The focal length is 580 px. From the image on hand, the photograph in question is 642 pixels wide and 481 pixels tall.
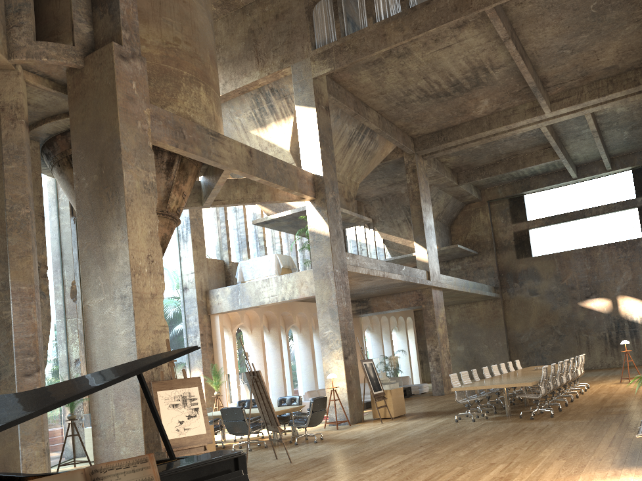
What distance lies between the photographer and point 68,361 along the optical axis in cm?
1310

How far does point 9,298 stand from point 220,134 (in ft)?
16.5

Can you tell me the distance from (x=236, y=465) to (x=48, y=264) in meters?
48.7

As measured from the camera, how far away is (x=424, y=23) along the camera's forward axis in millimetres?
13919

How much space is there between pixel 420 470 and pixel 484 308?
22.3 metres

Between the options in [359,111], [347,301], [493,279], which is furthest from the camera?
[493,279]

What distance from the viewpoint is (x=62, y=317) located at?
126ft

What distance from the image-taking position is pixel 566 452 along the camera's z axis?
7480mm

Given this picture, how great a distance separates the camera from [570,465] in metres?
6.66

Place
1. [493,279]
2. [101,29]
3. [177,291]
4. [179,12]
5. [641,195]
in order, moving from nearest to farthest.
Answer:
[101,29], [179,12], [641,195], [493,279], [177,291]

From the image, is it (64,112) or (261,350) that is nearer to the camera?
(64,112)

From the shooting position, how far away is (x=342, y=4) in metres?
15.6

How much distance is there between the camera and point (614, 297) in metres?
26.0

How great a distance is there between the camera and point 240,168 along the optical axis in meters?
12.3

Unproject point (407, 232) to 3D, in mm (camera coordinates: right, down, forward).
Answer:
(4102, -348, 27806)

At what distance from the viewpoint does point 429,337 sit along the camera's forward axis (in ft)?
66.7

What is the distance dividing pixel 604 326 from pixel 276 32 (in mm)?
19535

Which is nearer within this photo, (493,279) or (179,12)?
(179,12)

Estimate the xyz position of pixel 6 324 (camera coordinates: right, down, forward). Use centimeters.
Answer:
(-550, 146, 997)

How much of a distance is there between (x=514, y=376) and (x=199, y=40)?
10.0 metres

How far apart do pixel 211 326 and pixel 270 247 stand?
4516 cm

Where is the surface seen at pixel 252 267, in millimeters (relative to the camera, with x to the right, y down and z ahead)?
(-2022, 797, 16955)

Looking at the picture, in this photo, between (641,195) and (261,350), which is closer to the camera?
(261,350)
